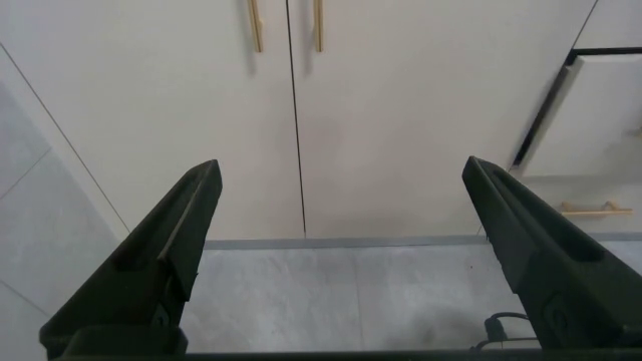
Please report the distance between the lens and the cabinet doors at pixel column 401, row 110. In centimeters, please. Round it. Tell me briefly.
Looking through the camera, the cabinet doors at pixel column 401, row 110 is about 54cm away.
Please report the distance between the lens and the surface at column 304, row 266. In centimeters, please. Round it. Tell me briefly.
Looking through the camera, the surface at column 304, row 266 is about 82cm away.
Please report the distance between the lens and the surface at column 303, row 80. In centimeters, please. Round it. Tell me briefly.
Looking through the camera, the surface at column 303, row 80 is about 49cm away.
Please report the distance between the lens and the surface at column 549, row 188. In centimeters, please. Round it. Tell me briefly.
Looking through the camera, the surface at column 549, row 188 is about 67cm away.
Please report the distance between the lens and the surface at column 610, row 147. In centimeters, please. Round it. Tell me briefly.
Looking through the camera, the surface at column 610, row 147 is about 60cm away.
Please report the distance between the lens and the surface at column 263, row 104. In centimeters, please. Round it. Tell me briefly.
Looking through the camera, the surface at column 263, row 104 is about 52cm away.
